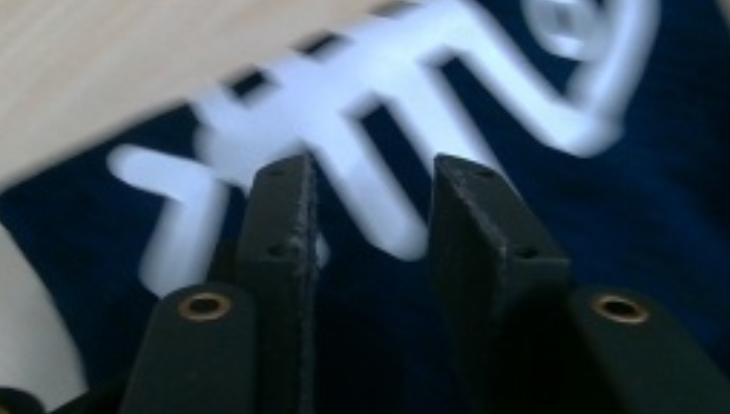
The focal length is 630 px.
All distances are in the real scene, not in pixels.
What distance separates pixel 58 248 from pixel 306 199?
0.183 ft

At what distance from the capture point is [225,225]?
0.12 m

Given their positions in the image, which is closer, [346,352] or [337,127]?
[346,352]

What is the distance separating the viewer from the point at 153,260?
0.12 metres

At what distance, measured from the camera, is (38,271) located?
11.5 cm

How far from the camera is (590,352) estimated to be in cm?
6.7

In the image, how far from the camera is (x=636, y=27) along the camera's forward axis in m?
0.17

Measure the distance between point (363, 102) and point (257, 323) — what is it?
84mm

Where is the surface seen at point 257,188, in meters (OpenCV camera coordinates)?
(-0.017, -0.003, 0.096)

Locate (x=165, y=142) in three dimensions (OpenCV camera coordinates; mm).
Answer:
(-44, -14, 134)

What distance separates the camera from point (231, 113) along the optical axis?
14.3 centimetres

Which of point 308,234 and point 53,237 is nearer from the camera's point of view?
point 308,234

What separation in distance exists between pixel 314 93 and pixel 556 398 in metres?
0.09

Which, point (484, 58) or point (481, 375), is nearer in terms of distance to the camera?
point (481, 375)

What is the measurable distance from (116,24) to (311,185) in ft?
0.39

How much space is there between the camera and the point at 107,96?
6.98 inches

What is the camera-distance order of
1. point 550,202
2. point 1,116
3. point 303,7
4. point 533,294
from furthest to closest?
1. point 303,7
2. point 1,116
3. point 550,202
4. point 533,294

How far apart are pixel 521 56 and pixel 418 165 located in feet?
0.14

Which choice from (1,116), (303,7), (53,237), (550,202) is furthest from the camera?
(303,7)

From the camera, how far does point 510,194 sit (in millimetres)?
93

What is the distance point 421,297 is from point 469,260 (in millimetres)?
39

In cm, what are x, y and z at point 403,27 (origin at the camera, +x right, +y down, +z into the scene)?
(0.9, -4.3, 14.7)

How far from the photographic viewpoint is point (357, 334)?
0.12 meters
